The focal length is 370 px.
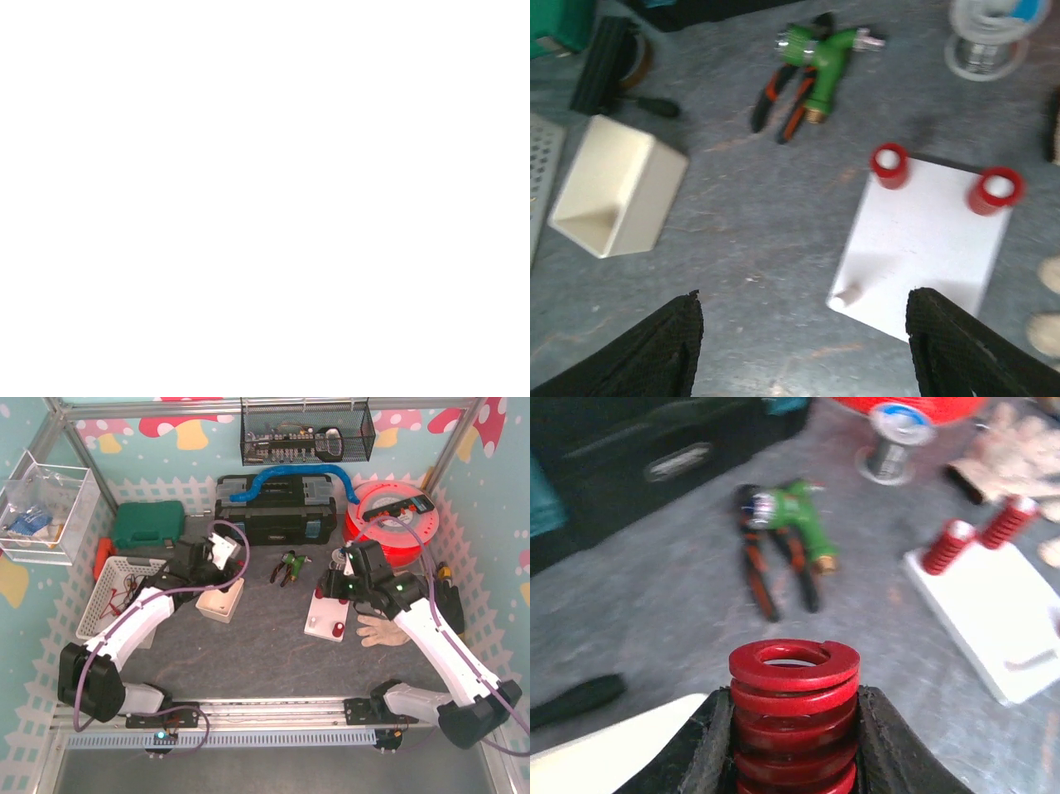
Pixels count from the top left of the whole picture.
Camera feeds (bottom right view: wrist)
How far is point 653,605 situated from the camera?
12.99 inches

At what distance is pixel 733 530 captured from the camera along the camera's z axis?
1.251 ft

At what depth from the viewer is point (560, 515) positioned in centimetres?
28.1

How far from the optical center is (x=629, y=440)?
0.27 m

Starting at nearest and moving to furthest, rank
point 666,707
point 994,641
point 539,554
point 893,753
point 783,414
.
point 893,753
point 666,707
point 539,554
point 994,641
point 783,414

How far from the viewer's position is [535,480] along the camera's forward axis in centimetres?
24.4

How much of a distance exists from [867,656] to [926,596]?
9.1cm

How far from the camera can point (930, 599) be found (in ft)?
1.19

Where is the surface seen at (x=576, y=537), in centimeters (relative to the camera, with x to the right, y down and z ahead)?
(-18.7, -4.9, 31.5)

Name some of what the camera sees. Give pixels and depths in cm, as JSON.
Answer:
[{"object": "large red spring", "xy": [795, 681], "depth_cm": 7.8}]

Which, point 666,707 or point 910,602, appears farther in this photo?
point 910,602

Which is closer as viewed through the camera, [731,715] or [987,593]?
[731,715]

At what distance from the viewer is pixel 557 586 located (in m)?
0.33

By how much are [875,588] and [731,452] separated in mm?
205

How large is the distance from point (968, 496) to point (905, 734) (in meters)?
0.45

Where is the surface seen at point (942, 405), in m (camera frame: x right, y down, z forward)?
(0.195, -0.253, 0.483)

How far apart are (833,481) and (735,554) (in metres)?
0.15

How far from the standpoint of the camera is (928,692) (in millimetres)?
318
